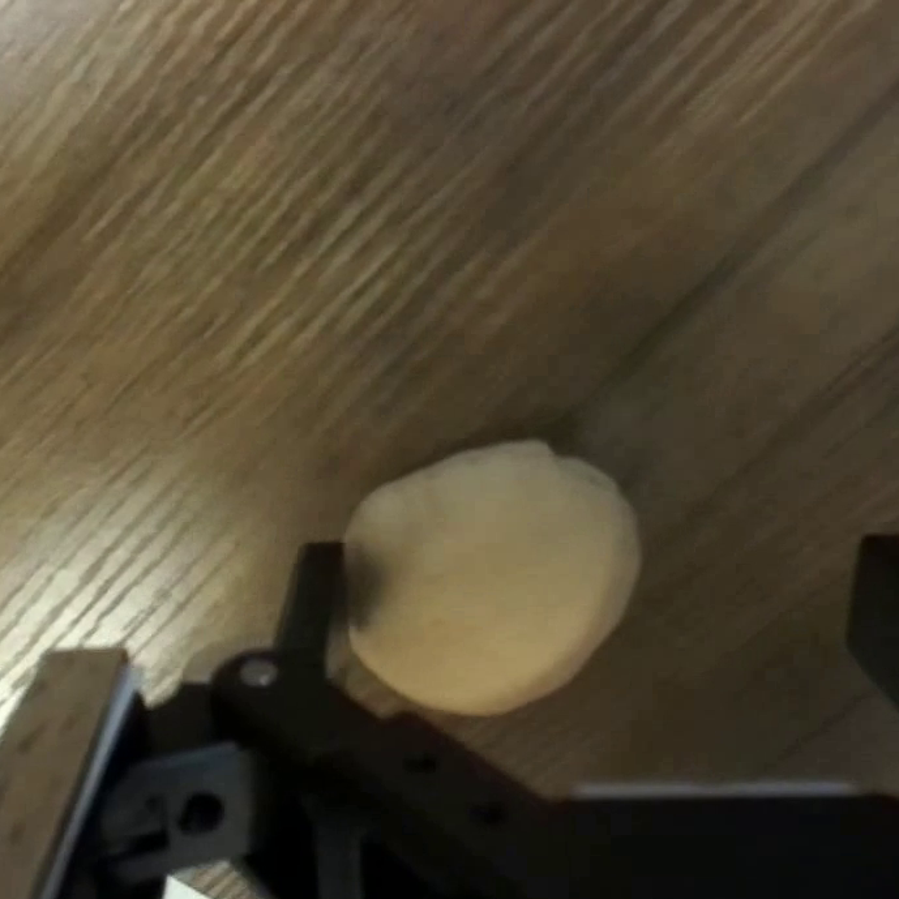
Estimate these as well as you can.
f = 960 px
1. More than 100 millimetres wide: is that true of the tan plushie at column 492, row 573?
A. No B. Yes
A
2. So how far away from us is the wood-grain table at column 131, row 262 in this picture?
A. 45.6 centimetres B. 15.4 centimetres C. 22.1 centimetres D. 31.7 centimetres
B
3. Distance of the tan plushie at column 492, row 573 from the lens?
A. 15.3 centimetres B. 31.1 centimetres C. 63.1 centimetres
A
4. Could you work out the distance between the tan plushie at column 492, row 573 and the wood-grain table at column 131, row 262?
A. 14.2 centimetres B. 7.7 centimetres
B
